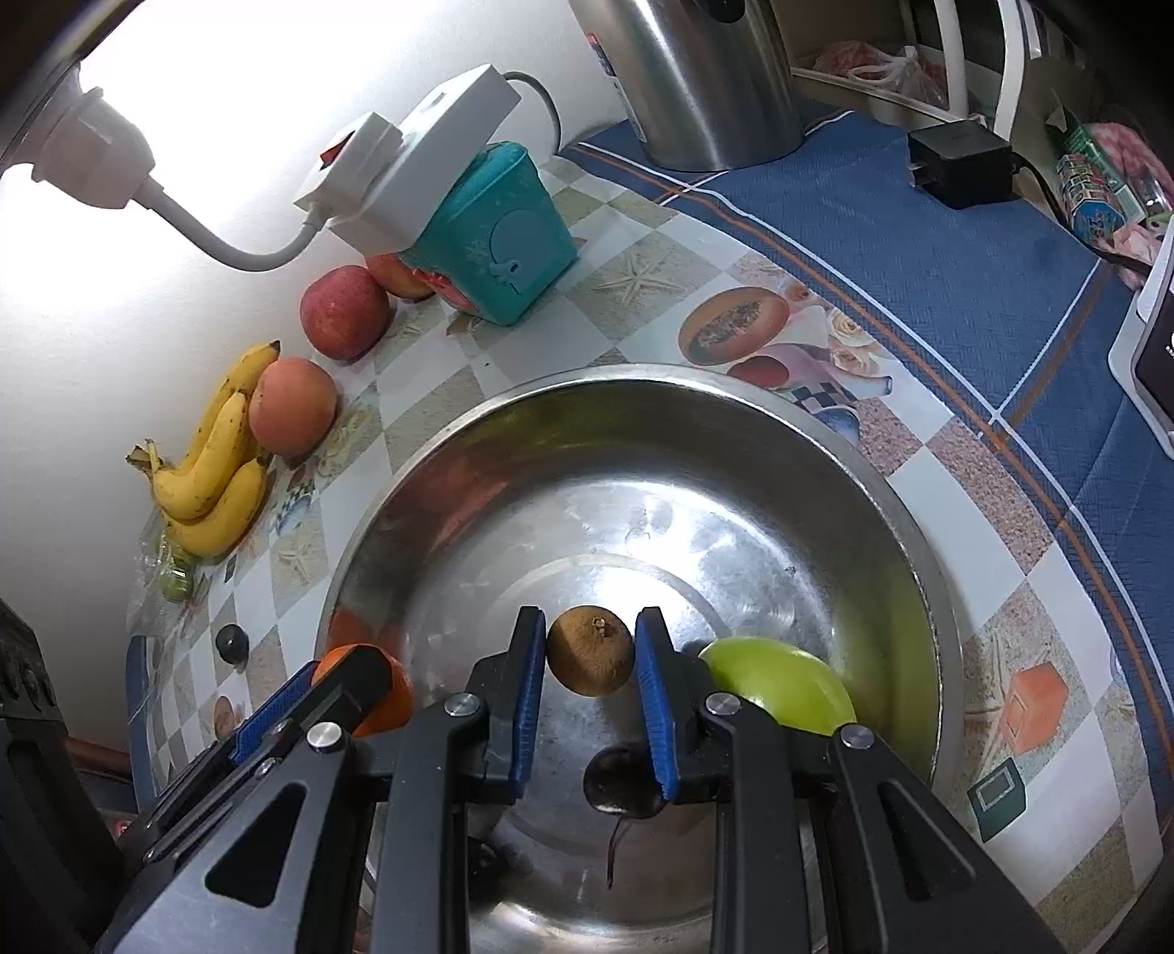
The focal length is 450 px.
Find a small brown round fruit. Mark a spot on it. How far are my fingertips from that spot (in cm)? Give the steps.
Where the fingertips would meet: at (588, 628), depth: about 12.9 cm
Small brown round fruit: at (588, 643), depth: about 11.9 cm
Ahead = object depth - fingertip depth = 11.9 - 12.9 = -1.0 cm
Right of the fingertips: about 0.0 cm
Down from the fingertips: about 0.2 cm
Distance = sqrt(ahead^2 + right^2 + down^2) = sqrt((-1.0)^2 + 0.0^2 + 0.2^2) = 1.0 cm
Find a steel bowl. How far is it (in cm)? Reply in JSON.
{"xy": [687, 492], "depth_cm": 15.9}
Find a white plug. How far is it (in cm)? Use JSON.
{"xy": [381, 180], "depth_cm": 13.9}
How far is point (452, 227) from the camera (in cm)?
17.5
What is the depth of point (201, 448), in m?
0.29
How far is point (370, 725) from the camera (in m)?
0.12
